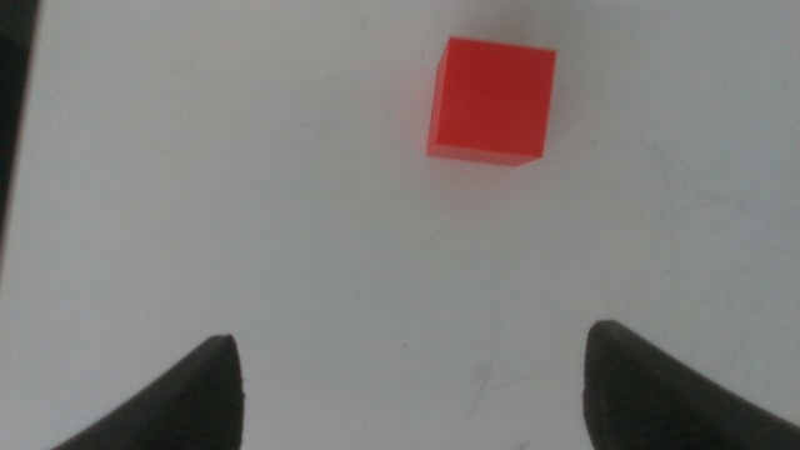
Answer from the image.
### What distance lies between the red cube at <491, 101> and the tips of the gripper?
About 16.6 centimetres

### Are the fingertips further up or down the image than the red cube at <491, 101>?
Down

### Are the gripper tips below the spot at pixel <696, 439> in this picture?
No

